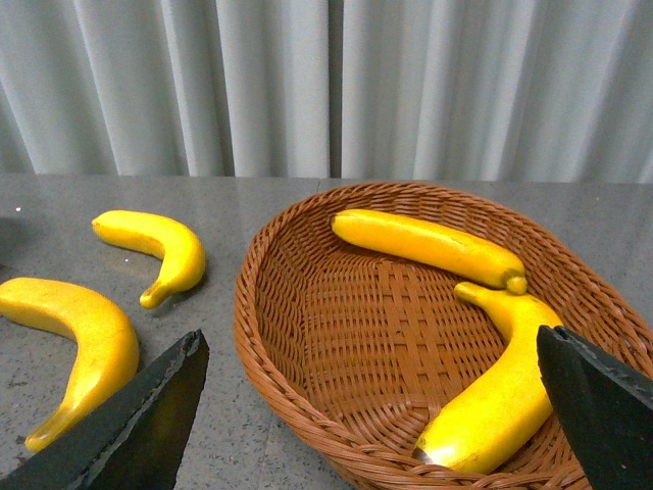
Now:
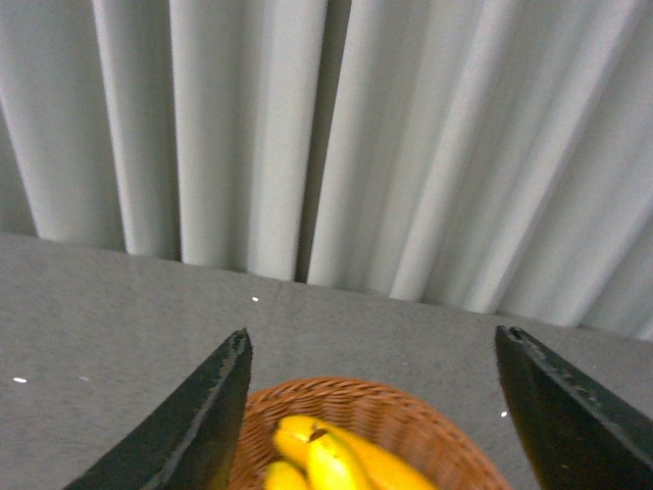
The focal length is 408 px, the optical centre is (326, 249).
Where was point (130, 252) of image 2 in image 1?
[192, 175]
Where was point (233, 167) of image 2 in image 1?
[268, 84]
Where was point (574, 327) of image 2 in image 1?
[580, 183]
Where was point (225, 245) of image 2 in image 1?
[269, 158]
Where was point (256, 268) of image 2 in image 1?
[296, 173]
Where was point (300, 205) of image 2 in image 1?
[327, 103]
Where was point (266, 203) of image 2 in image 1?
[299, 108]
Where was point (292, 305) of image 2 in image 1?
[332, 189]
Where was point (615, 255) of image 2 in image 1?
[600, 102]
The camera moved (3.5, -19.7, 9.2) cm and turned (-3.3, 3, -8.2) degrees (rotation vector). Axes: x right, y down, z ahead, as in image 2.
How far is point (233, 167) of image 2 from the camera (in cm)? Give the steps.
Same point in image 1: (268, 84)
Lens distortion: small
Corrected for the turn = (268, 84) rotated by (3.3, -3, 8.2) degrees = (271, 46)
Disparity in y = 46 - 167 = -121 px
Pixels from centre = 46 - 249 = -203 px
Depth = (focal length · move down - pixels from centre · move ahead) / disparity = (408 · (-19.7) - (-203) · 9.2) / (-121) = (-8037.6 - (-1867.6)) / (-121) = -6170 / (-121) = 51.0 cm
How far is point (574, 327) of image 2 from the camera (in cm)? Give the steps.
Same point in image 1: (580, 183)
Lens distortion: small
Corrected for the turn = (580, 183) rotated by (3.3, -3, 8.2) degrees = (561, 196)
Disparity in y = 196 - 327 = -131 px
Pixels from centre = 196 - 249 = -53 px
Depth = (focal length · move down - pixels from centre · move ahead) / disparity = (408 · (-19.7) - (-53) · 9.2) / (-131) = (-8037.6 - (-487.6)) / (-131) = -7550 / (-131) = 57.6 cm
